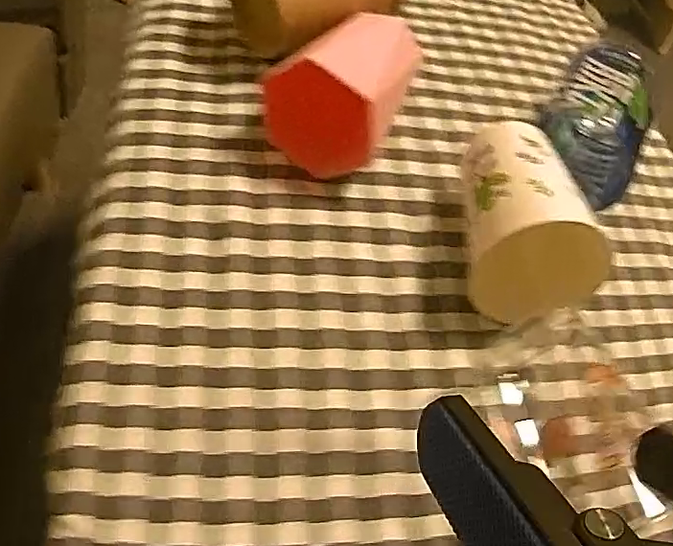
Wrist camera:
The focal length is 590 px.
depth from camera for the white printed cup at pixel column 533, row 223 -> 23.7 cm
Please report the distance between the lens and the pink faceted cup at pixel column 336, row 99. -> 27.0 cm
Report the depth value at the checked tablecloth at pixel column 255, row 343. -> 25.1 cm
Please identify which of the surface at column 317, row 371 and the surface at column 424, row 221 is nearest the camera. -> The surface at column 317, row 371
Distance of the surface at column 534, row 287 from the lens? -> 26.4 cm
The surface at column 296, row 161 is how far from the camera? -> 30.7 cm
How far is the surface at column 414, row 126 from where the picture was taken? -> 34.7 cm
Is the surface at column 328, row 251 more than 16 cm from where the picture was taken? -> Yep
